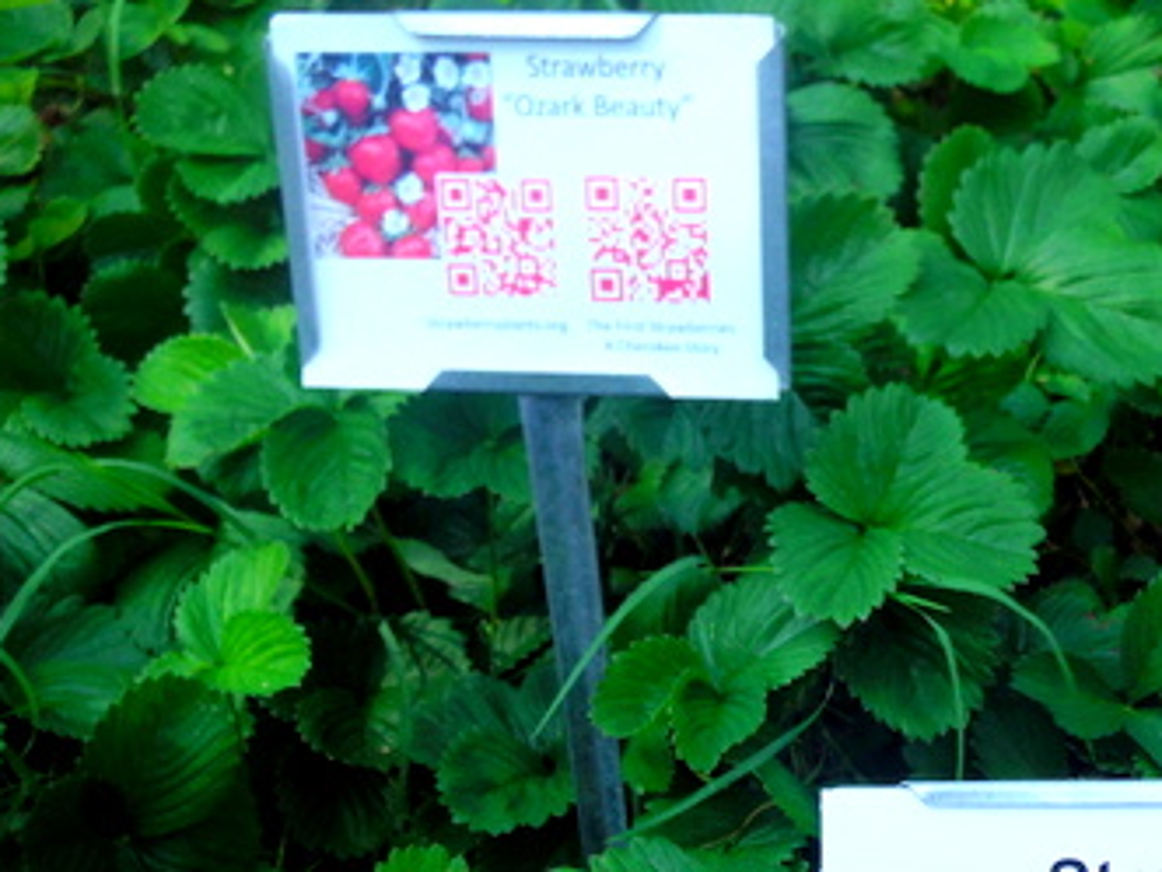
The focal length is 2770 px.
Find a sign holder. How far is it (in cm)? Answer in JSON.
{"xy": [537, 243], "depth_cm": 65.4}
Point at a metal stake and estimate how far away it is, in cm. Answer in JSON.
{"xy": [575, 607], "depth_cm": 69.7}
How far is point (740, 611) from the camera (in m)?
0.67
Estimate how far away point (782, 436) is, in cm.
70.9
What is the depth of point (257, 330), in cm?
78.1
